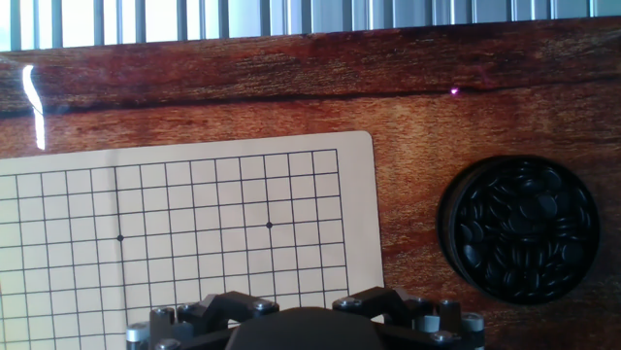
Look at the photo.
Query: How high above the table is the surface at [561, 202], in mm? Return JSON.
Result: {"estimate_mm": 47}
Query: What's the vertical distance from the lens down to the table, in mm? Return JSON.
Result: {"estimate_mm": 426}
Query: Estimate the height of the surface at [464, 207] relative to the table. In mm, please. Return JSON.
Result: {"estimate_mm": 45}
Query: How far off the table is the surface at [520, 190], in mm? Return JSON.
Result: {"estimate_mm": 43}
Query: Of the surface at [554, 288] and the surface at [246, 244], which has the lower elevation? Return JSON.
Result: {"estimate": "surface at [246, 244]"}
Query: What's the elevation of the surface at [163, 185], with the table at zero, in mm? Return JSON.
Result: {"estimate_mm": 0}
